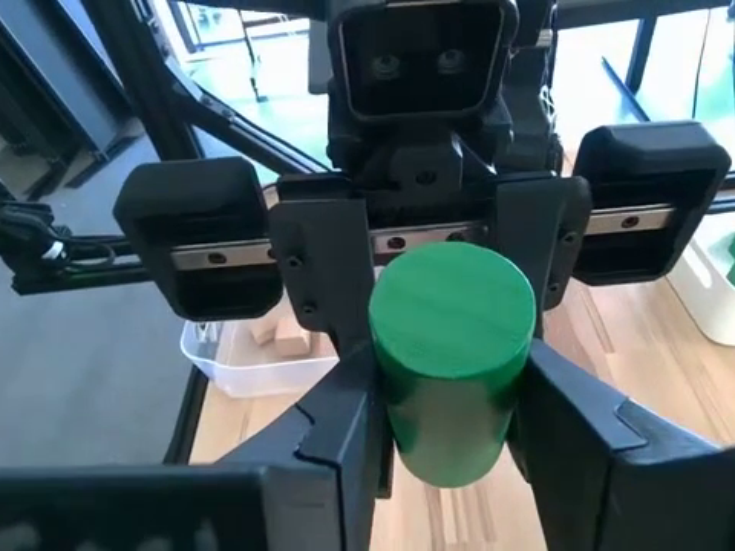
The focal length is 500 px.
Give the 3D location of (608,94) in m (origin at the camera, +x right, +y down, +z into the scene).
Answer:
(1.221, -0.919, 2.429)

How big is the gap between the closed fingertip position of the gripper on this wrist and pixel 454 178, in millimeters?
67

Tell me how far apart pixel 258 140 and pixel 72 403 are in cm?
142.4

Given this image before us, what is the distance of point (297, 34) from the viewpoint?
3.297m

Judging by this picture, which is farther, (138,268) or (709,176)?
(138,268)

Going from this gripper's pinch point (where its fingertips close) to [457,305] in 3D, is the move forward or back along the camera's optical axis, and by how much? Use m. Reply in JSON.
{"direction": "back", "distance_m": 0.020}

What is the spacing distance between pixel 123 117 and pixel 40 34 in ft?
2.097

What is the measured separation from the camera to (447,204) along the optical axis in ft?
0.522

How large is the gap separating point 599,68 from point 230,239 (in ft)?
9.917

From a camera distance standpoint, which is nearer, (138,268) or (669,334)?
(669,334)

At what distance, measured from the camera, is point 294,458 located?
6.1cm

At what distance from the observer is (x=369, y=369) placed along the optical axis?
90 millimetres

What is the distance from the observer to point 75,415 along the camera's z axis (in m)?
1.537

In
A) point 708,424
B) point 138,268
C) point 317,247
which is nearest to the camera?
point 317,247

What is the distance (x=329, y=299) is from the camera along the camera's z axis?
149 mm

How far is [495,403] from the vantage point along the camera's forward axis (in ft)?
0.294

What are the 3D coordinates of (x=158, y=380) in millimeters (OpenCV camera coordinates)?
(-650, 327, 1587)

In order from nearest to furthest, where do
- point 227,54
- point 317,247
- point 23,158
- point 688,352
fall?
1. point 317,247
2. point 688,352
3. point 23,158
4. point 227,54

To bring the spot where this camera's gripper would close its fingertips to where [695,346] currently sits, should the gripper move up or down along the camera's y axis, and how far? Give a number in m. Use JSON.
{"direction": "down", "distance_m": 0.052}

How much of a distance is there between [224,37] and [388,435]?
11.929ft

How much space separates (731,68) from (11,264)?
3183 millimetres

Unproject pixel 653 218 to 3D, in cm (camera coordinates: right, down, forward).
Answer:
(9.7, -2.0, 16.3)

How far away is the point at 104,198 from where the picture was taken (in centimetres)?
252.1

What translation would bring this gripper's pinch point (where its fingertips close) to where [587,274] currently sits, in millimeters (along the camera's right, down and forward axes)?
(66, -19, 75)

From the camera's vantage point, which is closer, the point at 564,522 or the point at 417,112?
the point at 564,522

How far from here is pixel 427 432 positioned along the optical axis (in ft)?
0.319

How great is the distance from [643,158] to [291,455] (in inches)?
5.33
